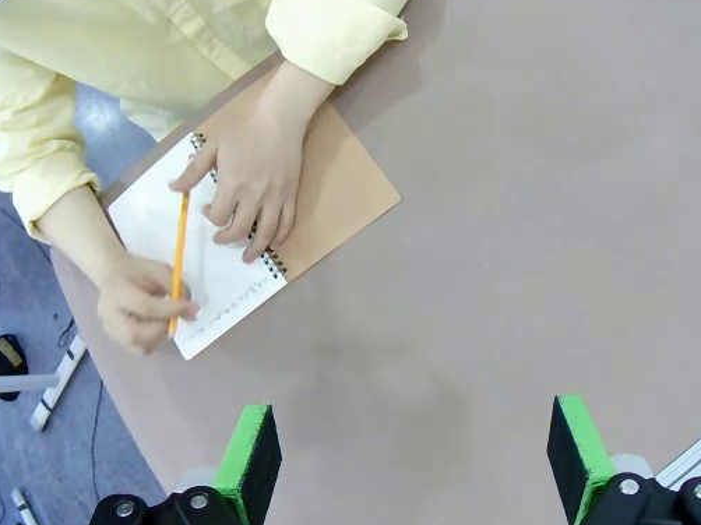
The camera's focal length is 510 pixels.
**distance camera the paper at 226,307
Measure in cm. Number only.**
51.2

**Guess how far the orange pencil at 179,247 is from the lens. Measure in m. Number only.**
0.495

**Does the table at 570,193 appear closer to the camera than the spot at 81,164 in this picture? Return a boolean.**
True

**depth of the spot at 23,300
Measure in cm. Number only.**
166.1

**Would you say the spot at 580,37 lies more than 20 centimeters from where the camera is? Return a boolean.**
True

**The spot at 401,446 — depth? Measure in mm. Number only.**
461

